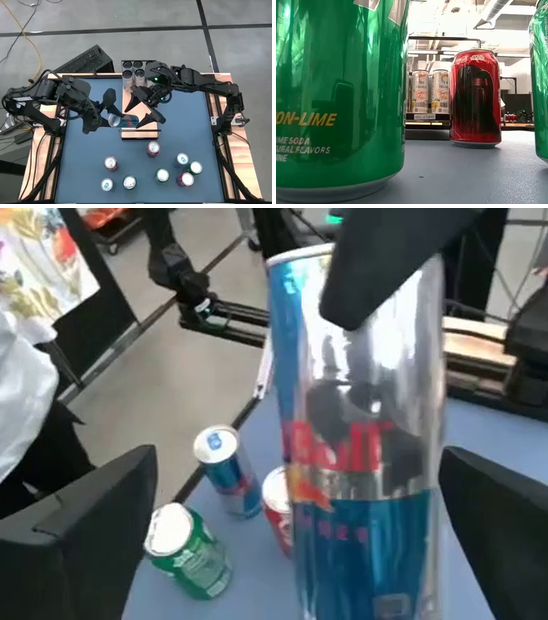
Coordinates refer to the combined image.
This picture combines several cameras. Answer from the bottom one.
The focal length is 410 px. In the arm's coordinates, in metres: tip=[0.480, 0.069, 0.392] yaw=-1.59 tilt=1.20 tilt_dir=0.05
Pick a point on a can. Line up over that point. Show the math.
Can: at (363, 430)
Spot straight below the gripper: (313, 513)
Offset right in the picture ~ 0.018 m
Offset up in the picture ~ 0.011 m
Picture right, in the arm's axes = (cos(yaw), sin(yaw)) = (cos(-1.59), sin(-1.59)) = (-0.019, -1.000)
Picture up, in the arm's axes = (-sin(yaw), cos(yaw)) = (1.000, -0.019)
Move = offset right * picture right + offset up * picture up = 0.018 * (-0.019, -1.000) + 0.011 * (1.000, -0.019) = (0.011, -0.018) m
New position = tip + move = (0.480, 0.069) + (0.011, -0.018) = (0.491, 0.051) m
Length of the move = sqrt(0.011**2 + (-0.018)**2) = 0.021 m
Lined up before the move (within 0.02 m)? 0.021 >= 0.02, so no
